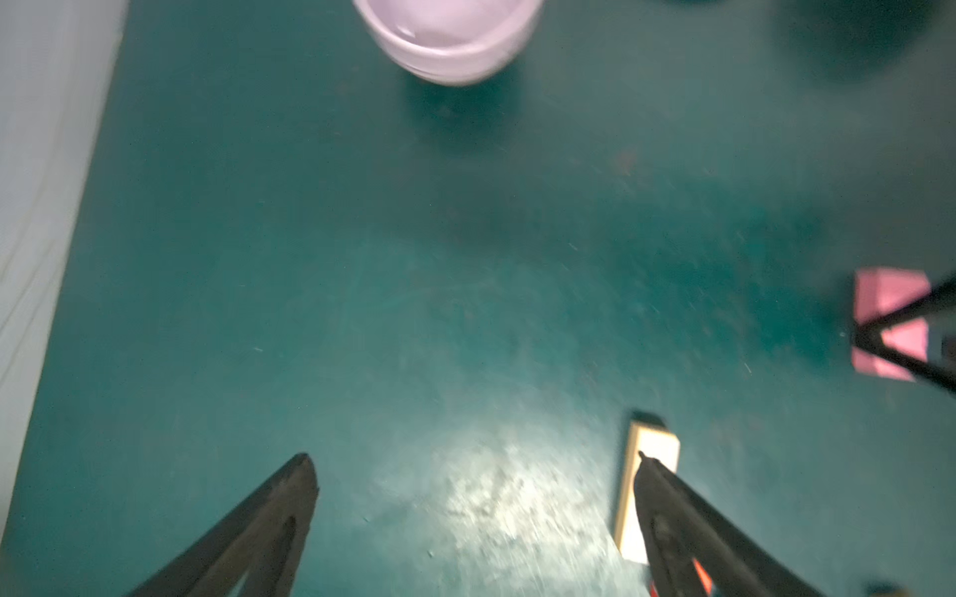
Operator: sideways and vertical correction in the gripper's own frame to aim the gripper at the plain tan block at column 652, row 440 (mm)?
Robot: The in-plane displacement from the gripper axis to the plain tan block at column 652, row 440 amounts to 116 mm right and 91 mm down.
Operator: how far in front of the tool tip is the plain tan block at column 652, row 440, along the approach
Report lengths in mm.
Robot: 90 mm more.
